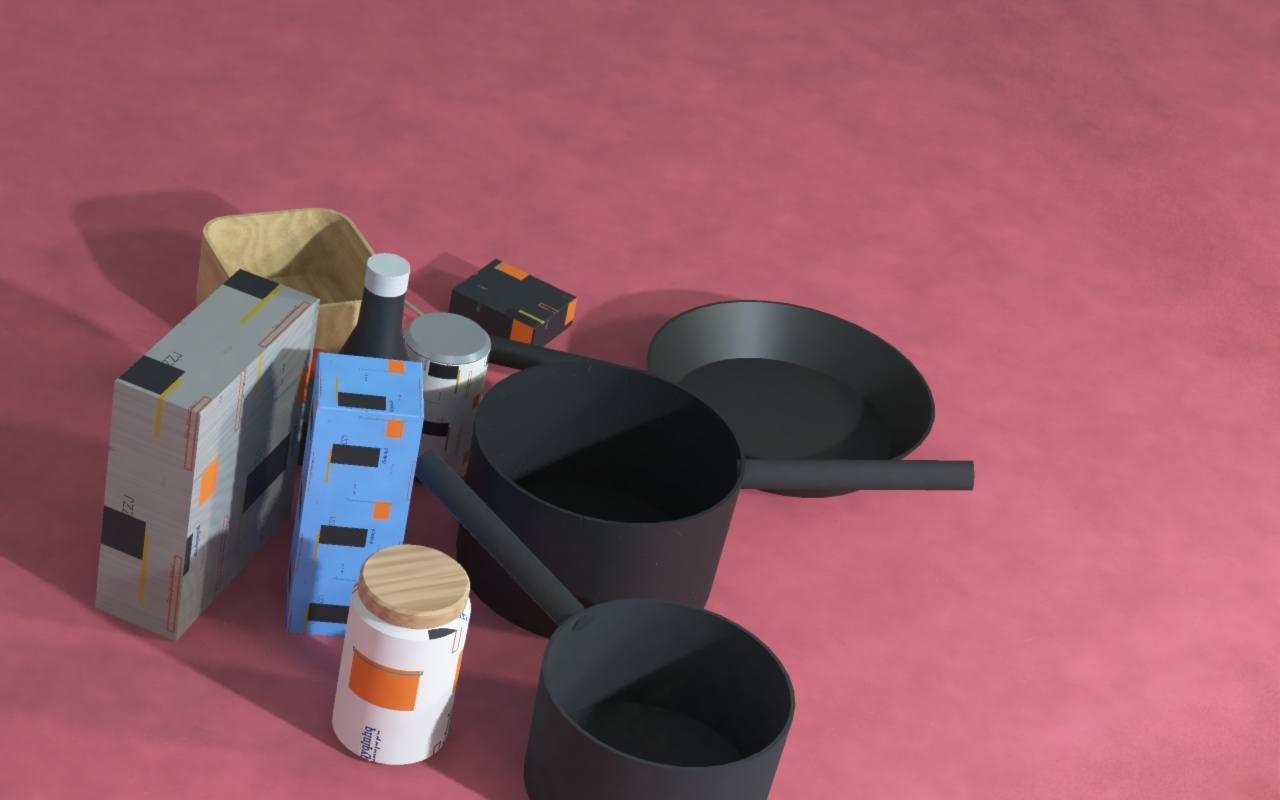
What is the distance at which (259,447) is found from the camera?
1870 mm

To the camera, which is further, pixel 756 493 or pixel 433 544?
pixel 756 493

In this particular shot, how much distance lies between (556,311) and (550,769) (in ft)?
1.887

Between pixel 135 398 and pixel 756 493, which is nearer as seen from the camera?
pixel 135 398

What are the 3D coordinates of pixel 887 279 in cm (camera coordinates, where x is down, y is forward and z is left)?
(-10.9, 242.9, -22.5)

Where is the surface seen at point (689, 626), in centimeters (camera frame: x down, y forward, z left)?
(15.6, 184.1, -3.4)

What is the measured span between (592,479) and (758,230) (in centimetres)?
46.1

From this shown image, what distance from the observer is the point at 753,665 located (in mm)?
1825

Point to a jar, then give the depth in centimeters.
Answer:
[401,654], 172.8 centimeters

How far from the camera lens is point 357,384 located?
5.904ft

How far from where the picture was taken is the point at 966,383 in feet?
7.578

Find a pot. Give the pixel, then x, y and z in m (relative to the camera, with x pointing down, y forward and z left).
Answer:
(636, 685), at (0.200, 1.871, 0.002)

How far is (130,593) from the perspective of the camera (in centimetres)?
184.4

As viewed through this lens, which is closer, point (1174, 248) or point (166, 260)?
point (166, 260)

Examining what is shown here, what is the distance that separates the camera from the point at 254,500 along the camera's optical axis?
1.899 m

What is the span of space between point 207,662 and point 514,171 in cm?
76.0

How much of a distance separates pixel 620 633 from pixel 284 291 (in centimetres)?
33.6

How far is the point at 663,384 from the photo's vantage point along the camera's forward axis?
79.58 inches

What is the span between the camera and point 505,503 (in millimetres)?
1890
